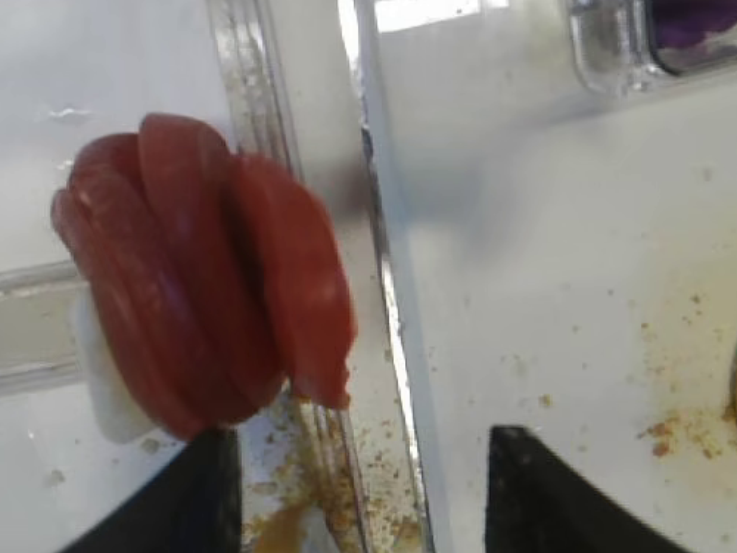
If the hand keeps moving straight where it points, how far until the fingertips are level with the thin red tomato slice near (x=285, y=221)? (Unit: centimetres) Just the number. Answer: 4.1
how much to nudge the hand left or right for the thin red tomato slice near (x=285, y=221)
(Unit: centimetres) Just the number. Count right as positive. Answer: -1.6
